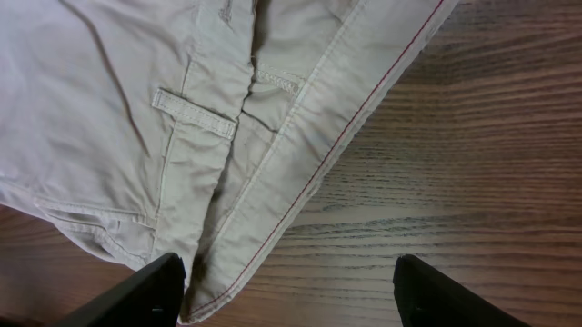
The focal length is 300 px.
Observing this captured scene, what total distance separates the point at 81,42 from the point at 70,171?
11.4 cm

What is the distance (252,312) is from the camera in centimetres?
24.8

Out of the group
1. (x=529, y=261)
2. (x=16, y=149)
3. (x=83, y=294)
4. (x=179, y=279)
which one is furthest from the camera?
(x=83, y=294)

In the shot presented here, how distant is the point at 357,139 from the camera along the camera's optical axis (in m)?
0.174

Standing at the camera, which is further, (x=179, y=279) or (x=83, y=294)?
(x=83, y=294)

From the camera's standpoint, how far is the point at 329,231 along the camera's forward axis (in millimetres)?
200

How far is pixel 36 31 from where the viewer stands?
0.218 meters

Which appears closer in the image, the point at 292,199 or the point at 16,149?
the point at 292,199

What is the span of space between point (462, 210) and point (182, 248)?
0.206 m

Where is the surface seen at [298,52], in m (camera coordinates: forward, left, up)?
(0.168, -0.006, 0.063)

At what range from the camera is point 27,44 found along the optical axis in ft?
0.738

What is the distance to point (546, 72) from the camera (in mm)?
137

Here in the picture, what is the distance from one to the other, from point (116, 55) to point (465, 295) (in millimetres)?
236

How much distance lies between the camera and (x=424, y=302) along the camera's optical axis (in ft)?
0.248

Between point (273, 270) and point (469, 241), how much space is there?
135 mm

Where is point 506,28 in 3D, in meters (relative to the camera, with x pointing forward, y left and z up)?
(0.136, -0.102, 0.063)

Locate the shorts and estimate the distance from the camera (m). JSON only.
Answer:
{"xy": [110, 109], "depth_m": 0.222}

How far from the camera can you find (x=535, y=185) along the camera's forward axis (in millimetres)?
154
